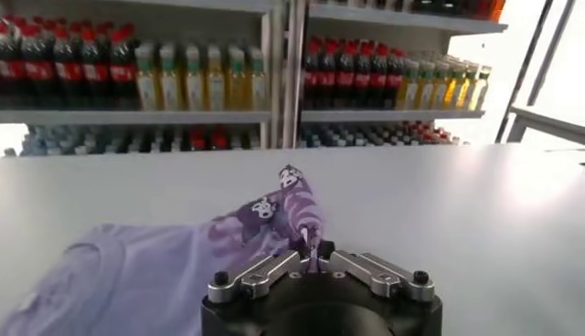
Taking depth into account, what's the distance between pixel 135,199 and pixel 455,268?
Options: 67 cm | 40 cm | 24 cm
-> 40 cm
Report the depth value at pixel 489,284.
Options: 9 cm | 31 cm | 17 cm
-> 31 cm
Assess if pixel 466,111 is at a larger distance from the camera than pixel 135,199.
Options: No | Yes
-> Yes
Checking: how far is pixel 285,24 from my camera right now?
Options: 30 cm | 53 cm | 17 cm | 93 cm
-> 93 cm
Compute the depth of pixel 519,241 in camera coordinates.
Options: 59 cm | 142 cm | 38 cm | 92 cm
-> 38 cm
does the camera sit more than 41 cm from pixel 455,268
Options: No | Yes
-> No
How far from the camera would you say pixel 188,32 is?
Options: 76 cm | 121 cm
-> 121 cm
